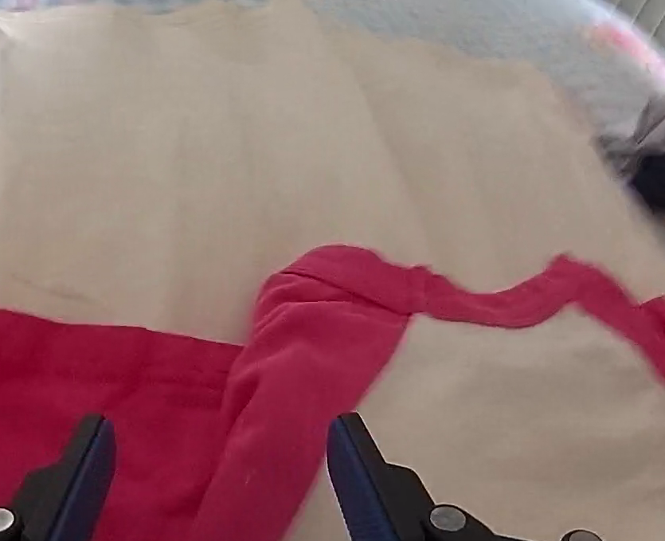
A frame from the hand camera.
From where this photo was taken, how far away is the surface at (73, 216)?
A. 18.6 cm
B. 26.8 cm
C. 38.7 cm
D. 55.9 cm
A.

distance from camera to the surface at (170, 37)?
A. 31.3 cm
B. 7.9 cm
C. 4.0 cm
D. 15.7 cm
A.

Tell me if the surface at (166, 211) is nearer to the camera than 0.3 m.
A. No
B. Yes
B.

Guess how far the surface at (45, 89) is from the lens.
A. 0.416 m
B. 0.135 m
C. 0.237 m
C.

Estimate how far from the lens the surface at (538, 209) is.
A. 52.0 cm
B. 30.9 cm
B.

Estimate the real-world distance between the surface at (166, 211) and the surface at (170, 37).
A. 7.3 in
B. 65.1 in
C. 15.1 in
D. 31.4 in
A.

